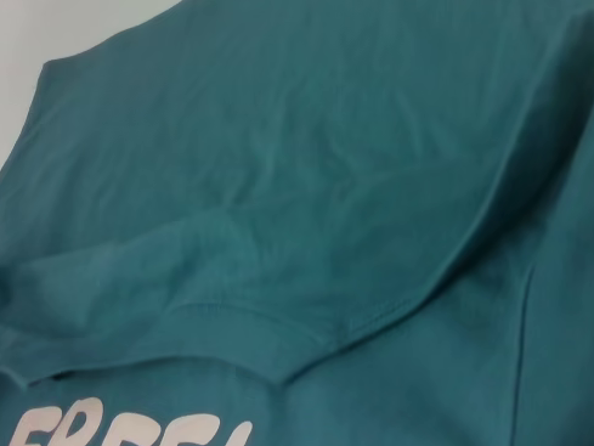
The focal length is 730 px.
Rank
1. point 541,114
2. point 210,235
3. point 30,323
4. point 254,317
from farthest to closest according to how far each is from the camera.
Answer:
point 30,323, point 210,235, point 254,317, point 541,114

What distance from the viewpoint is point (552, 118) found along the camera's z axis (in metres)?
0.28

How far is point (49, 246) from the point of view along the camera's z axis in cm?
49.2

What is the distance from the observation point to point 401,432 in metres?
0.26

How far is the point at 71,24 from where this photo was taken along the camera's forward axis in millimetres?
738

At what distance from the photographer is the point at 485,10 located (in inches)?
14.30

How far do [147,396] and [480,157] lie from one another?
187 millimetres

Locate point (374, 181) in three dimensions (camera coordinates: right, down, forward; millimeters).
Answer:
(36, -19, 340)

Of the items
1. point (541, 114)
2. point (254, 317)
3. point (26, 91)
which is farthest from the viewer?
point (26, 91)

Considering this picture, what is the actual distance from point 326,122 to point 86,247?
175 millimetres

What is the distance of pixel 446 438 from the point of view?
246 mm

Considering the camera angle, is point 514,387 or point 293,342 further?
point 293,342

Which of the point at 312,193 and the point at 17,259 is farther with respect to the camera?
the point at 17,259

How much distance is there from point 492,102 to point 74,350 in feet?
0.83

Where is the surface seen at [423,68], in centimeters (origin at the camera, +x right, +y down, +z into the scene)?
(6.4, -7.8, 36.7)

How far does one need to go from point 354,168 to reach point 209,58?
20.0cm

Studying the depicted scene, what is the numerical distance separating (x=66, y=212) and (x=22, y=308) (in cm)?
7.2

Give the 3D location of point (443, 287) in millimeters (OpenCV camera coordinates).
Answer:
(58, 25, 286)

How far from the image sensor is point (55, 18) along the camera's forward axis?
778 millimetres

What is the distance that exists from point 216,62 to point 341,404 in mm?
295

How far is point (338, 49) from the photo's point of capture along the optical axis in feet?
1.39

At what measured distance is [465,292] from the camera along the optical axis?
27.8cm

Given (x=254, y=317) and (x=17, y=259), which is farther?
(x=17, y=259)
